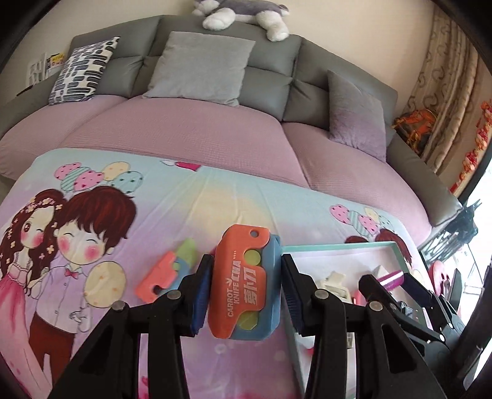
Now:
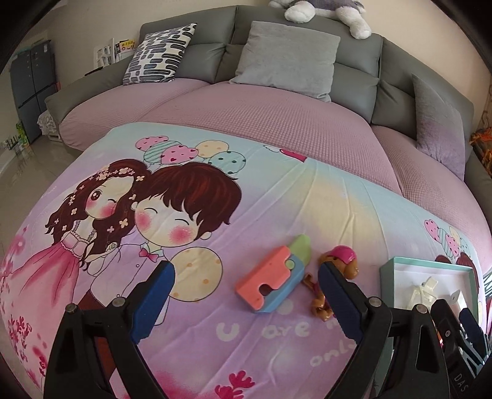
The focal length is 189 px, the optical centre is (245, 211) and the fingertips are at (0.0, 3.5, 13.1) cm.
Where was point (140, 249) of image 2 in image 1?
[65, 270]
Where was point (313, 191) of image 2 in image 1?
[202, 197]
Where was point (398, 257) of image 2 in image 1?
[292, 246]
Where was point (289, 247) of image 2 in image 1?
[175, 251]
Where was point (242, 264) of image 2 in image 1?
[140, 271]
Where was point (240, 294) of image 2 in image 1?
[138, 295]
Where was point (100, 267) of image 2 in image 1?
[39, 290]
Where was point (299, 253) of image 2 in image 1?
[184, 255]
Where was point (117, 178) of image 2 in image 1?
[42, 209]
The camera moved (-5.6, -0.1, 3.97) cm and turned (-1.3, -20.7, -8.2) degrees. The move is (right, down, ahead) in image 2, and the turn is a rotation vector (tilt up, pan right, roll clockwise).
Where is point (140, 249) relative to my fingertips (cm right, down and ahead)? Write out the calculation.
Match in image 1: (65, 270)
Lens distortion: too large to triangulate
Estimated depth: about 19.3 cm
Right of the camera: about -12.3 cm
Down from the camera: about 4.5 cm
Offset = (right, down, depth) - fingertips = (-12.3, 4.5, 19.3) - (0.0, 3.5, 13.1) = (-12.3, 1.0, 6.2) cm
Between the fingers? no
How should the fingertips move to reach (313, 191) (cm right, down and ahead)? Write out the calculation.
Match in image 1: (202, 197)
Lens distortion: too large to triangulate
Estimated depth: about 26.6 cm
Right of the camera: about 10.1 cm
Down from the camera: about -3.0 cm
Offset = (right, down, depth) - fingertips = (10.1, -3.0, 26.6) - (0.0, 3.5, 13.1) = (10.1, -6.5, 13.5) cm
Between the fingers? no
